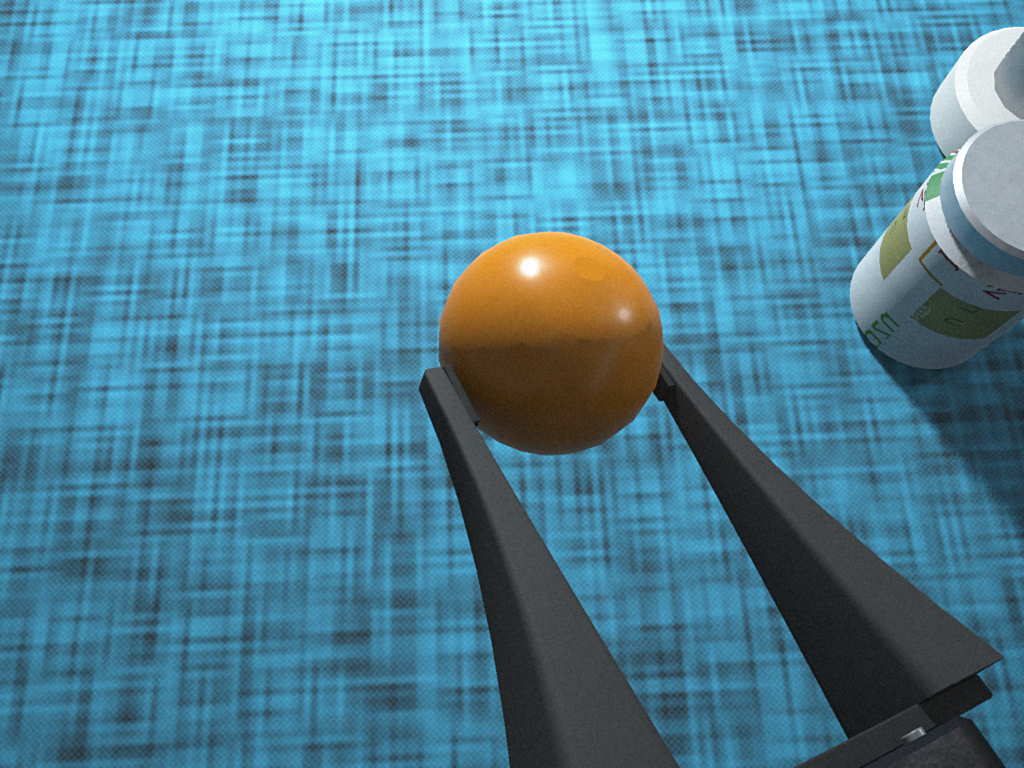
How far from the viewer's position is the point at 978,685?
0.209 meters

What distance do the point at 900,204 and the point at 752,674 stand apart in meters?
0.246

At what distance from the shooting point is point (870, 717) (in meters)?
0.212

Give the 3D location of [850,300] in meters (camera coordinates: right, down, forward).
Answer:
(0.162, -0.040, 0.427)

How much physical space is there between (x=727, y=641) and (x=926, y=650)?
18.1 cm

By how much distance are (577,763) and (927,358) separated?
0.312m

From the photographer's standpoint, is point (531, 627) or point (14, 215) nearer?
point (531, 627)

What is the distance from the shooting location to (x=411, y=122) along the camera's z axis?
466 mm

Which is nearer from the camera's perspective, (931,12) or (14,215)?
(14,215)

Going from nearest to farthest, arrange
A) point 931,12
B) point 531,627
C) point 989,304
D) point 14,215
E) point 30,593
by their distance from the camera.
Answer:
point 531,627 < point 989,304 < point 30,593 < point 14,215 < point 931,12

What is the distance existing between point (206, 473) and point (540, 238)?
0.234 metres

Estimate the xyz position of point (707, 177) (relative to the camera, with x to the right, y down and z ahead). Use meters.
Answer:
(0.100, -0.106, 0.456)

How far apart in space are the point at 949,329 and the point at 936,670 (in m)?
0.217

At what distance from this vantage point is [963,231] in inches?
13.16

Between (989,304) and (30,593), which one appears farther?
(30,593)

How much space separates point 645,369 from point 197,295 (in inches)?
10.91

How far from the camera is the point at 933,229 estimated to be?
1.140 feet

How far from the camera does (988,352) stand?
1.394 feet

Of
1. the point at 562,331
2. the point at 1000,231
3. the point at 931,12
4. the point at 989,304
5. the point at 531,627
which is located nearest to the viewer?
the point at 531,627

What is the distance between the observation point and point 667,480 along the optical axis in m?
0.402

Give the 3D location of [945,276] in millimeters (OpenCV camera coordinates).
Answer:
(171, -42, 352)

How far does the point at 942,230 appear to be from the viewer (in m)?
0.345

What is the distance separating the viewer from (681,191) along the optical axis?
45.3cm
